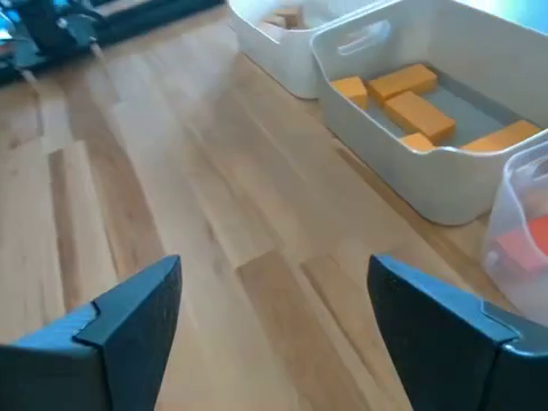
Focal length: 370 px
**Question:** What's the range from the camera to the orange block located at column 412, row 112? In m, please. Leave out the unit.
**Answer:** 0.337

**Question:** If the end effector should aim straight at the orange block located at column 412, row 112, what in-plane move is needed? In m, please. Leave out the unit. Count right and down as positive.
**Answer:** 0.143, -0.018

